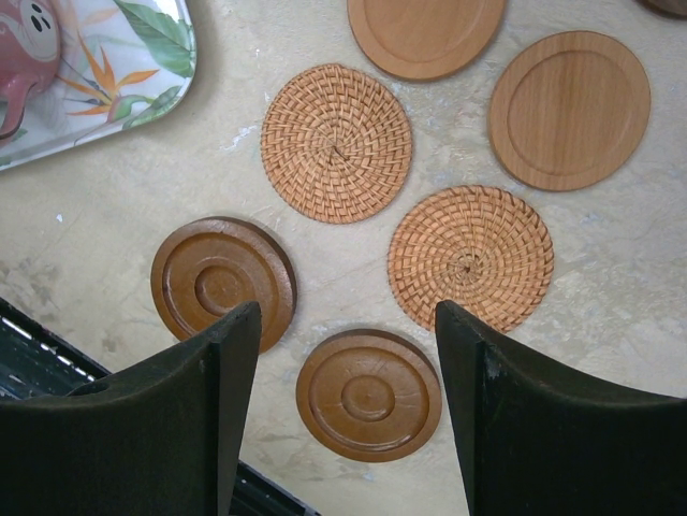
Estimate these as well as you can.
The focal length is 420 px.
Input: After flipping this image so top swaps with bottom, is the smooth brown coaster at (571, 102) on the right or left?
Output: right
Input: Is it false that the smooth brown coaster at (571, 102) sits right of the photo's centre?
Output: no
